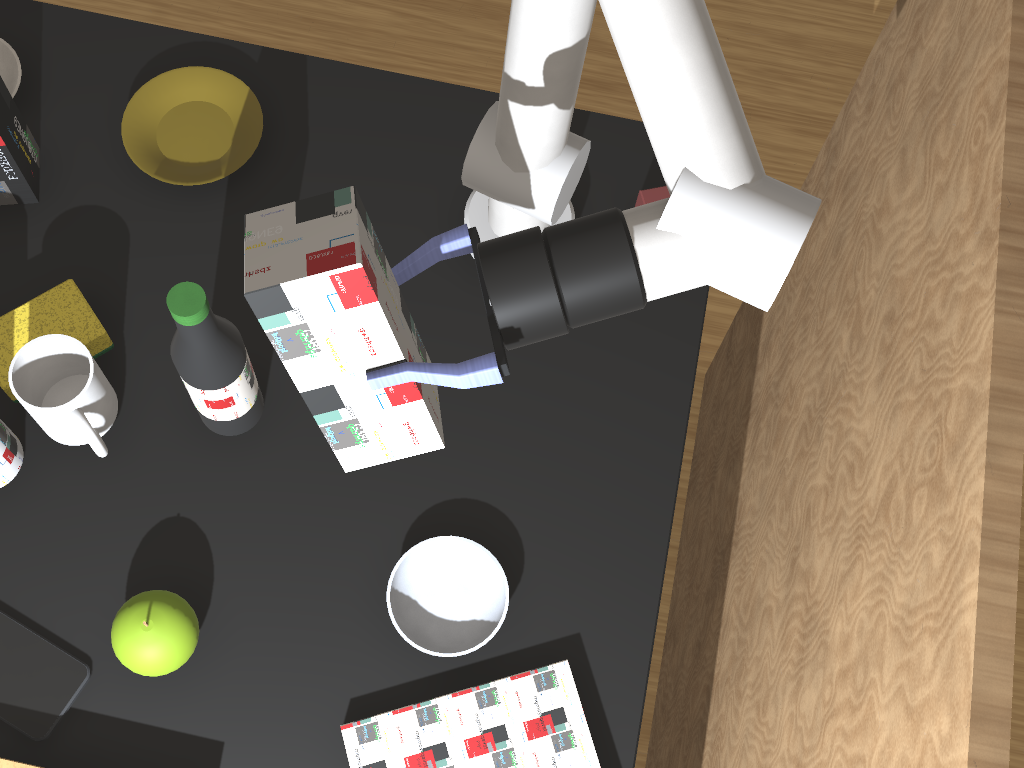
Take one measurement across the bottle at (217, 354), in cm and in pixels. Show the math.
True span ≈ 5.9 cm
Endpoints: (179, 374), (243, 342)
Apparent span = √((243 − 179)² + (374 − 342)²) = 72 px
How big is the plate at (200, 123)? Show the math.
True span ≈ 13.9 cm
Endpoints: (123, 139), (261, 112)
Apparent span = √((261 − 123)² + (139 − 112)²) = 141 px
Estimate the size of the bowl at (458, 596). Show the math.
True span ≈ 10.6 cm
Endpoints: (387, 596), (508, 596)
Apparent span = 508 − 387 = 121 px
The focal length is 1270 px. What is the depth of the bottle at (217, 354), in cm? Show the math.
Distance = focal length × true span / apparent span = 1270 × 5.9 / 72 = 104.1 cm
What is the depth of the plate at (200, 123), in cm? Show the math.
Distance = focal length × true span / apparent span = 1270 × 13.9 / 141 = 125.2 cm
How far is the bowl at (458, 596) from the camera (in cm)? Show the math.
Distance = focal length × true span / apparent span = 1270 × 10.6 / 121 = 111.3 cm
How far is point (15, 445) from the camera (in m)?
1.14
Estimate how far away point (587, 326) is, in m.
1.24
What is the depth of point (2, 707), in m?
1.07
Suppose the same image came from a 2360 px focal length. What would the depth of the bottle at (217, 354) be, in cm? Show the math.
Distance = focal length × true span / apparent span = 2360 × 5.9 / 72 = 193.4 cm
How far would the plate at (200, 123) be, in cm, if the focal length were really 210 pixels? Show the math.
Distance = focal length × true span / apparent span = 210 × 13.9 / 141 = 20.7 cm
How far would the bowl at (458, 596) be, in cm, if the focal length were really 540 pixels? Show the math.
Distance = focal length × true span / apparent span = 540 × 10.6 / 121 = 47.3 cm
